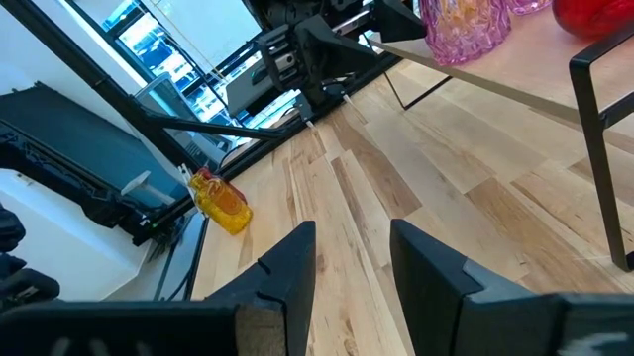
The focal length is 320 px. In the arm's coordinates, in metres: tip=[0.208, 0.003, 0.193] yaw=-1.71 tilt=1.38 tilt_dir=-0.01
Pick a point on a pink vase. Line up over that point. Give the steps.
Pink vase: at (468, 23)
Spot straight below the gripper: below the picture
Offset right in the picture: about 0.112 m
Offset up in the picture: about 0.212 m
Picture right, in the arm's axes = (cos(yaw), sin(yaw)) = (cos(-1.71), sin(-1.71)) = (-0.139, -0.990)
Picture up, in the arm's axes = (-sin(yaw), cos(yaw)) = (0.990, -0.139)
Move = offset right * picture right + offset up * picture up = 0.112 * (-0.139, -0.990) + 0.212 * (0.990, -0.139) = (0.194, -0.140) m
New position = tip + move = (0.208, 0.003) + (0.194, -0.140) = (0.402, -0.137) m
Length of the move = sqrt(0.194^2 + (-0.140)^2) = 0.239 m
Lined up already (within 0.02 m)? 0.239 >= 0.02, so no
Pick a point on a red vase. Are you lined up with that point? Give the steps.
Red vase: at (588, 18)
Spot straight below the gripper: below the picture
Offset right in the picture: about 0.154 m
Offset up in the picture: about 0.138 m
Picture right, in the arm's axes = (cos(yaw), sin(yaw)) = (cos(-1.71), sin(-1.71)) = (-0.139, -0.990)
Picture up, in the arm's axes = (-sin(yaw), cos(yaw)) = (0.990, -0.139)
Move = offset right * picture right + offset up * picture up = 0.154 * (-0.139, -0.990) + 0.138 * (0.990, -0.139) = (0.115, -0.172) m
New position = tip + move = (0.208, 0.003) + (0.115, -0.172) = (0.323, -0.169) m
Length of the move = sqrt(0.115^2 + (-0.172)^2) = 0.207 m
Lined up (within 0.02 m)? 0.207 >= 0.02, so no
